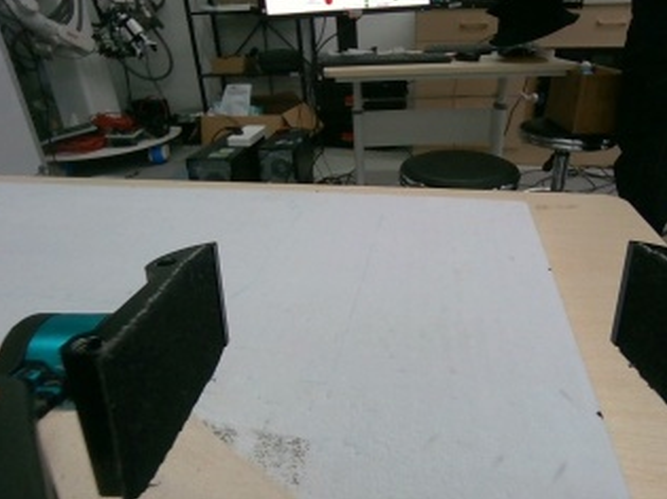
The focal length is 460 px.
Distance from the spot at pixel [274, 72] to the spot at pixel [541, 91] in metres?
1.84 metres
Which would the camera see as farther away: the spot at pixel [106, 466] or the spot at pixel [244, 39]?
The spot at pixel [244, 39]
Seen from the camera, which is farther off, the spot at pixel [541, 91] or the spot at pixel [64, 121]?
The spot at pixel [64, 121]
The spot at pixel [109, 396] and the spot at pixel [106, 466]: distance in metres?
0.01 metres
